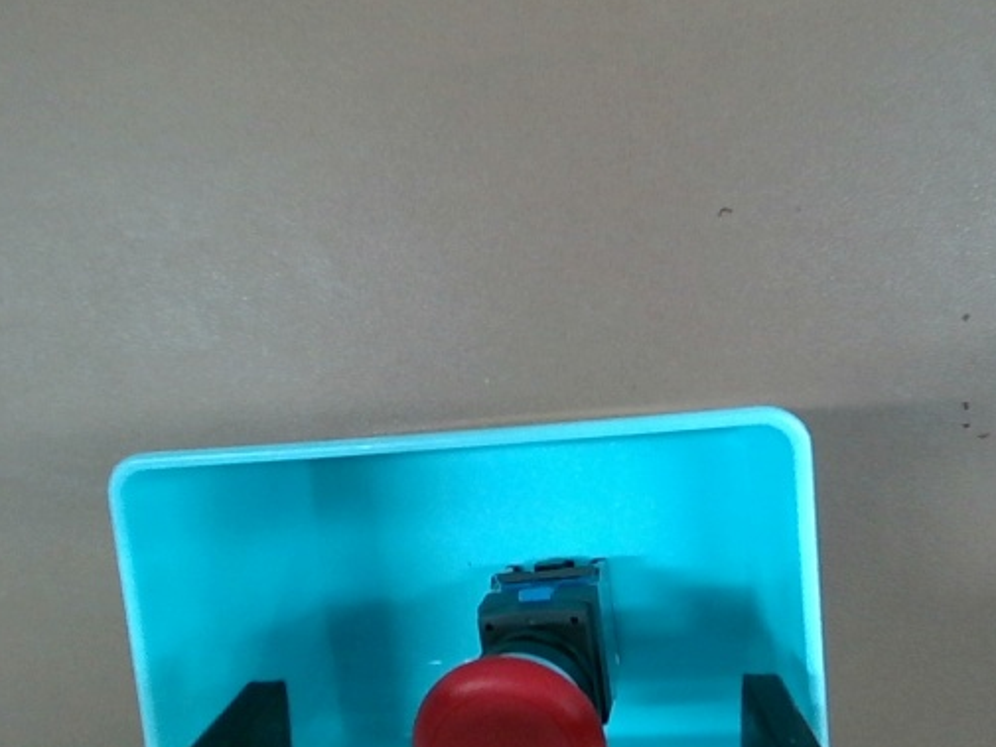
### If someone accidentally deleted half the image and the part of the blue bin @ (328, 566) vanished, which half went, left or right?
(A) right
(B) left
(B)

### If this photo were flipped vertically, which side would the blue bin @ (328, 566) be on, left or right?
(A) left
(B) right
(A)

